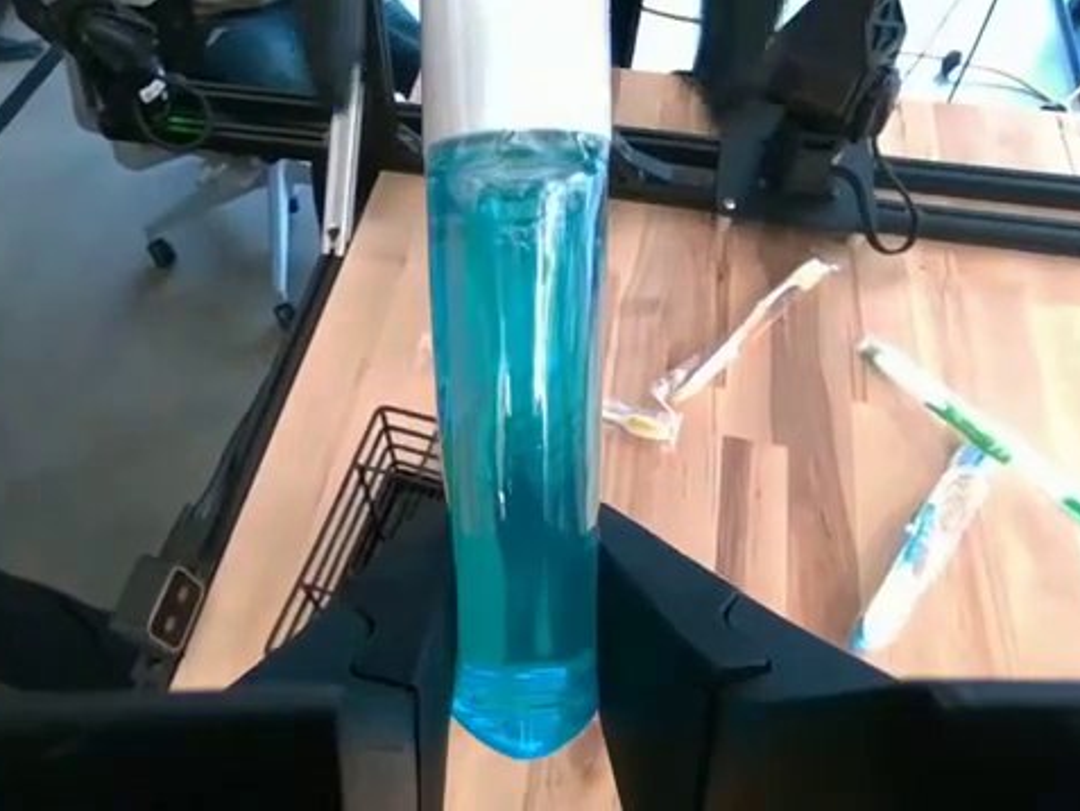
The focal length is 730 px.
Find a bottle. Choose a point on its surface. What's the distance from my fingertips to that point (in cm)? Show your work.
Where the fingertips would meet: pixel (525, 527), depth ≈ 10.9 cm
Bottle: pixel (517, 48), depth ≈ 7.9 cm
Forward = object depth - fingertip depth = 7.9 - 10.9 = -3.0 cm
Right of the fingertips ≈ -0.4 cm
Down from the fingertips ≈ -5.7 cm
Distance = sqrt(forward^2 + right^2 + down^2) = sqrt((-3.0)^2 + (-0.4)^2 + (-5.7)^2) = 6.5 cm
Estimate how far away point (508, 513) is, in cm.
8.4
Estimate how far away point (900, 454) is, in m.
0.501
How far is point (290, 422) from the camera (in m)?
0.542
